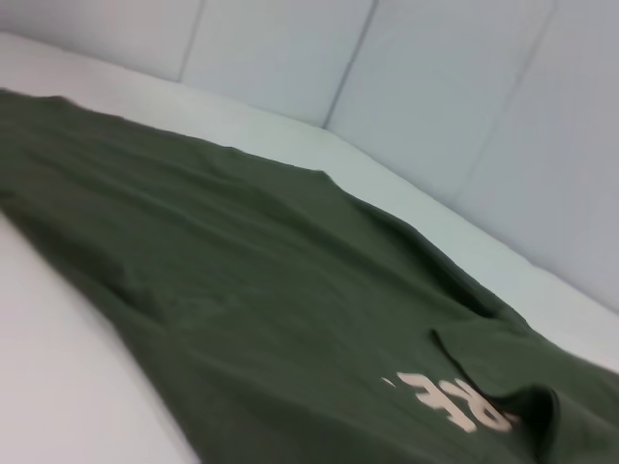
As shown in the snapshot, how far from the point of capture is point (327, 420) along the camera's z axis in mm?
319

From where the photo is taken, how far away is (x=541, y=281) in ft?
2.912

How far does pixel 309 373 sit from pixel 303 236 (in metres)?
0.250

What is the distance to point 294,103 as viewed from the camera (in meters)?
1.286

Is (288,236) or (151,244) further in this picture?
(288,236)

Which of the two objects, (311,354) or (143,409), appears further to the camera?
(311,354)

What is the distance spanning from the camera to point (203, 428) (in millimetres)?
275

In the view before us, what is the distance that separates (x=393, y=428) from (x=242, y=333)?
4.18 inches

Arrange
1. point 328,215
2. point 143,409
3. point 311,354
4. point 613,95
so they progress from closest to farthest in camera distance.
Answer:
point 143,409 → point 311,354 → point 328,215 → point 613,95

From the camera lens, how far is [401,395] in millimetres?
385

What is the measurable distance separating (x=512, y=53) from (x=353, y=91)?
368mm

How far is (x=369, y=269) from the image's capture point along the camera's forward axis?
1.884 ft

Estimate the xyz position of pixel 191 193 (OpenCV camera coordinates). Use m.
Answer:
(-0.108, -0.041, 0.574)

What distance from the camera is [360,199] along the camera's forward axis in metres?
0.870

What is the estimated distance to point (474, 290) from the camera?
0.592 meters

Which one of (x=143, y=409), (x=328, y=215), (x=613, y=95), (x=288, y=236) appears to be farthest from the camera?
(x=613, y=95)

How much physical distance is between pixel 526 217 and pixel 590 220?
0.347ft

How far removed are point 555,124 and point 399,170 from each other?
0.323 metres

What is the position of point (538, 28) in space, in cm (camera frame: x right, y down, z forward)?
(41.0, -36.3, 103.8)

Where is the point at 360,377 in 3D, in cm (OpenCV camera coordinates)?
(3.7, 9.2, 38.3)

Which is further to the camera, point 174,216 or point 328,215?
point 328,215

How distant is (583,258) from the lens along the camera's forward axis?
94.8 centimetres

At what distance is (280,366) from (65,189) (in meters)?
0.228
